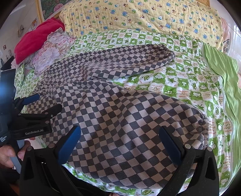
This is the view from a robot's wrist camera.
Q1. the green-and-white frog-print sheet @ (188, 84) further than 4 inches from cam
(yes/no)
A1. Yes.

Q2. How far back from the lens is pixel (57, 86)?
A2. 28.7 centimetres.

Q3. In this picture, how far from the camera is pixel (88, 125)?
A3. 20.5 centimetres.

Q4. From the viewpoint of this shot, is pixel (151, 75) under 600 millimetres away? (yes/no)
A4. Yes.

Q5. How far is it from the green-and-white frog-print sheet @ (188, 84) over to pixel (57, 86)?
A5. 44.7 centimetres.

